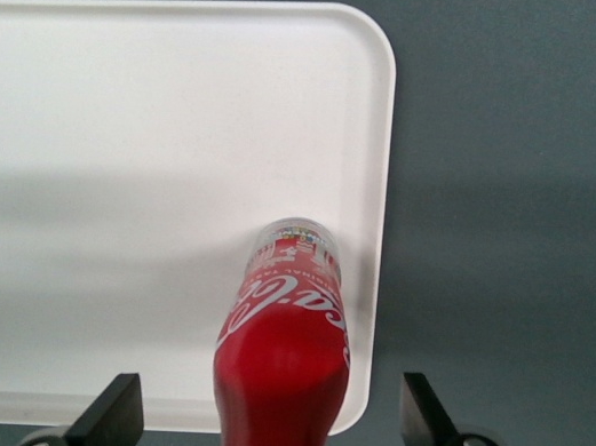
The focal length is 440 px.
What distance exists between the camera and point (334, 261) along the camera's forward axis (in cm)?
24.1

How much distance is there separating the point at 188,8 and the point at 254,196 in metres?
0.106

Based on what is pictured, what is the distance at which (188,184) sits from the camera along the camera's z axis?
25.9 cm

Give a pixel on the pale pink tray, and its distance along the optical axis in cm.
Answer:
(95,184), 25.9 cm

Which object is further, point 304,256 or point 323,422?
point 304,256

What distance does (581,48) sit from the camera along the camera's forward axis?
236mm

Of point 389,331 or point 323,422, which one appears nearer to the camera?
point 323,422

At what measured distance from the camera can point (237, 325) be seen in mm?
156

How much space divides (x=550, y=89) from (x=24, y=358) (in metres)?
0.368

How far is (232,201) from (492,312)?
7.07 inches

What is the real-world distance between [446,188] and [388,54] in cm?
8.4

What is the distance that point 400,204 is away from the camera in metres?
0.263

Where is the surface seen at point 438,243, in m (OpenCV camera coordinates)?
(0.086, 0.012, 0.270)

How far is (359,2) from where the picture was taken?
0.760 ft

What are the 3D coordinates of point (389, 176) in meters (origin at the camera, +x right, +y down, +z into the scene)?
(0.053, -0.027, 0.258)

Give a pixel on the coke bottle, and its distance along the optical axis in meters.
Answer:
(284, 333), 0.146 meters

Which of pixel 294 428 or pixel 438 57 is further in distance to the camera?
pixel 438 57

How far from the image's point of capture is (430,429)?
0.337 feet

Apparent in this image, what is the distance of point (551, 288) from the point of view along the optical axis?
27.7 cm
